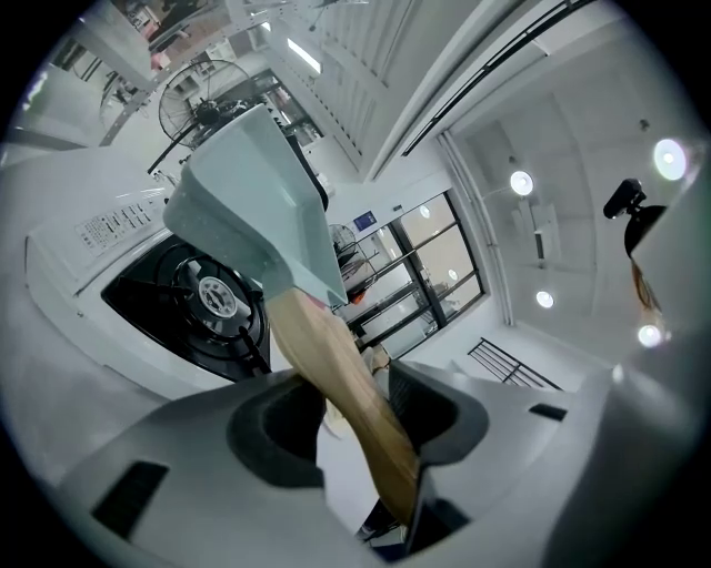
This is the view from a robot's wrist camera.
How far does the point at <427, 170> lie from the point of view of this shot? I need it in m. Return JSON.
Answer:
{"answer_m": 3.446}
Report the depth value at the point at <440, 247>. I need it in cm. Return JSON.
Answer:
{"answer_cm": 422.9}
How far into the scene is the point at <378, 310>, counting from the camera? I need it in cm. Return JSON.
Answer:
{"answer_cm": 426.0}
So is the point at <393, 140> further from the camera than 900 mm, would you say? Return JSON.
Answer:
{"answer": true}
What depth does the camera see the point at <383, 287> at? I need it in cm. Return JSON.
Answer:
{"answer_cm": 417.9}
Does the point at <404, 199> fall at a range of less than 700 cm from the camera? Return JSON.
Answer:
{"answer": true}
